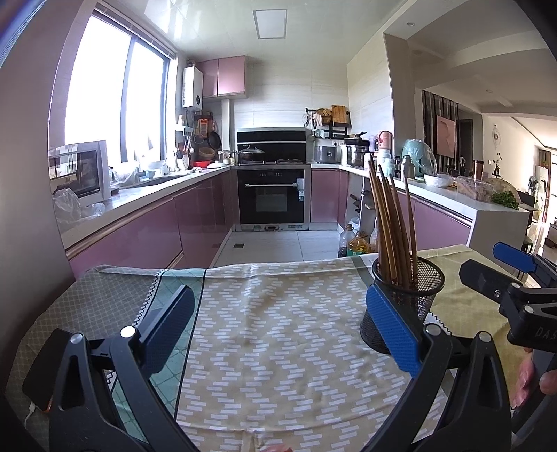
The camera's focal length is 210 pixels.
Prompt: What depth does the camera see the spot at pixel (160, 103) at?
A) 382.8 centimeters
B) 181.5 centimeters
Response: B

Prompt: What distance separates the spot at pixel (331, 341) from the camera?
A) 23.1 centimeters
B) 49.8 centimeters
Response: A

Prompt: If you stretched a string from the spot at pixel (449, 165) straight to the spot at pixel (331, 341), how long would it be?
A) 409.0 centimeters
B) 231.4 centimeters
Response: A

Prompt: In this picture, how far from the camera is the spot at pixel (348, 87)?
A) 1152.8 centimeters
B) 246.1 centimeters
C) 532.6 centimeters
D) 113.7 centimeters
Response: B

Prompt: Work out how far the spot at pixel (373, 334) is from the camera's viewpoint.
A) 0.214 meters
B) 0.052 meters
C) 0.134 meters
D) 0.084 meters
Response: A

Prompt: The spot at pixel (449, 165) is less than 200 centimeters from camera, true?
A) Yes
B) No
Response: B

